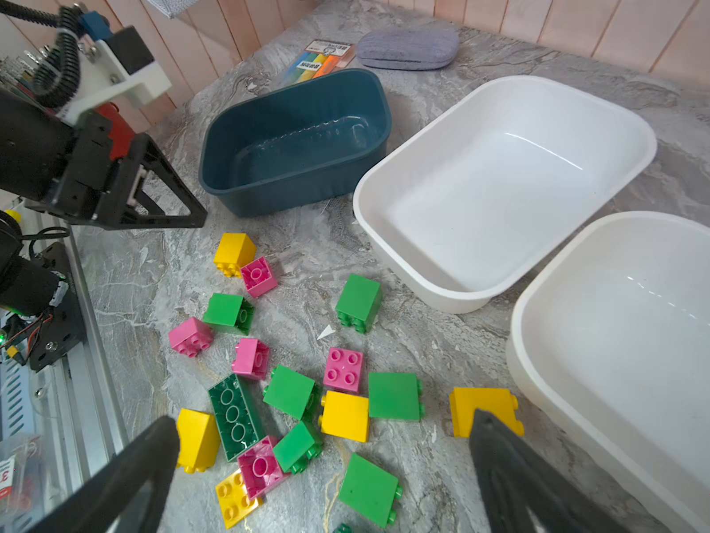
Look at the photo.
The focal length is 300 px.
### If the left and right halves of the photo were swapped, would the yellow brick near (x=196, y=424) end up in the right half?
yes

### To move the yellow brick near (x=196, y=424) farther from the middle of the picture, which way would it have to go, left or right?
left

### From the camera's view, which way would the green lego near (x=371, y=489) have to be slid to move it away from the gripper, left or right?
right

